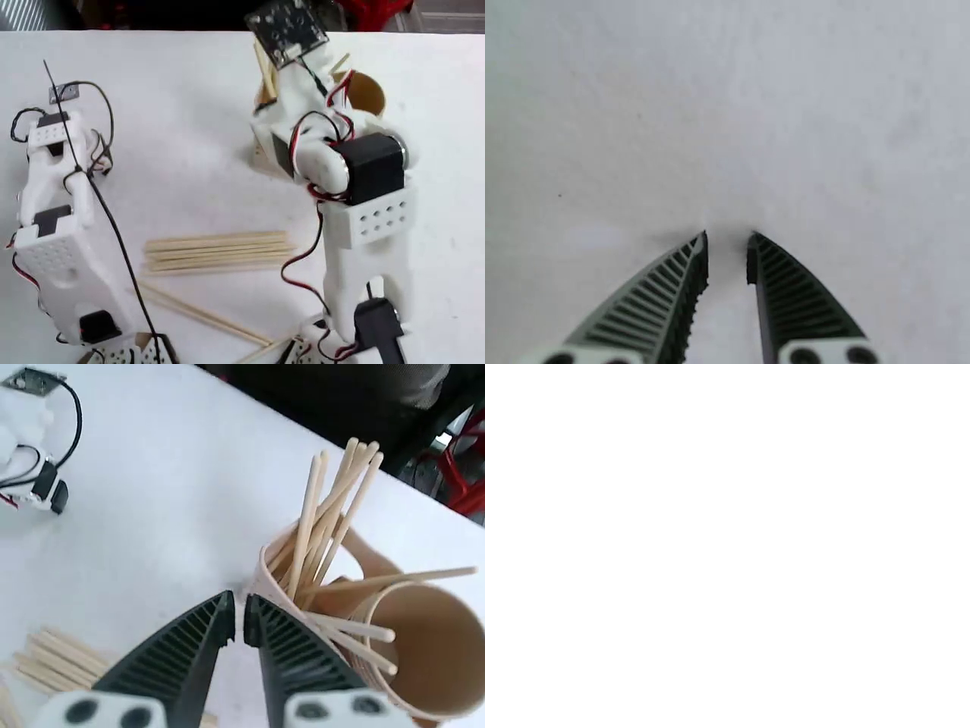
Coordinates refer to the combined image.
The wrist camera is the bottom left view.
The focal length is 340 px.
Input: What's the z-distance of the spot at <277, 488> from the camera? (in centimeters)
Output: about 43.1 centimeters
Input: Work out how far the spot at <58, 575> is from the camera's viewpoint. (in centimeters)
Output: about 34.6 centimeters
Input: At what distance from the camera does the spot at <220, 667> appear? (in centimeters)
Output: about 33.8 centimeters
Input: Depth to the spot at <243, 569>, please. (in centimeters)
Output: about 38.1 centimeters
